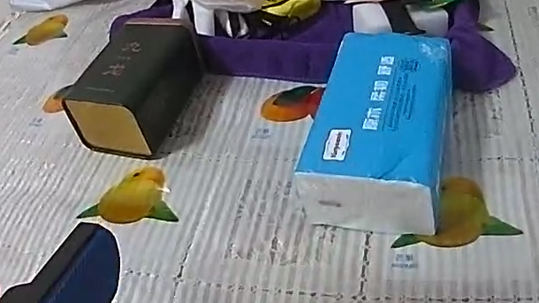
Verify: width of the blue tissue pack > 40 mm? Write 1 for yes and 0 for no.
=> 1
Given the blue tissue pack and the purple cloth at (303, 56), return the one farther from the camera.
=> purple cloth
